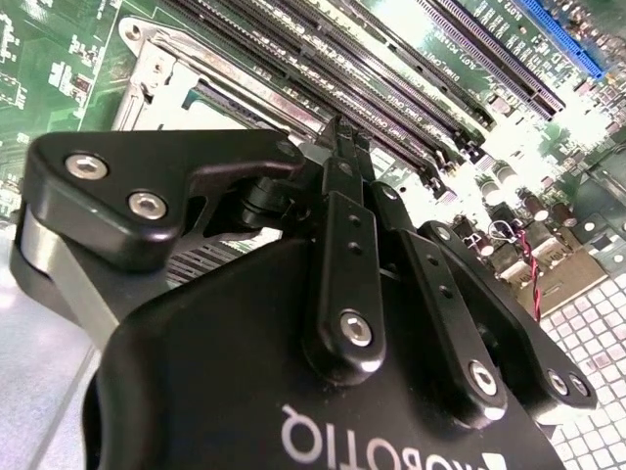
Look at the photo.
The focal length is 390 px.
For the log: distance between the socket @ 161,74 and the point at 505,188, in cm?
about 15.0 cm
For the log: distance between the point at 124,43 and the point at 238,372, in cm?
about 13.4 cm
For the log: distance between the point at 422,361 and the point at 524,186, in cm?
about 13.5 cm
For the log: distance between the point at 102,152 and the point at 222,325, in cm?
about 4.5 cm
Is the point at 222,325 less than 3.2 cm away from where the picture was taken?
no
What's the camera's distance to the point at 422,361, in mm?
about 82 mm
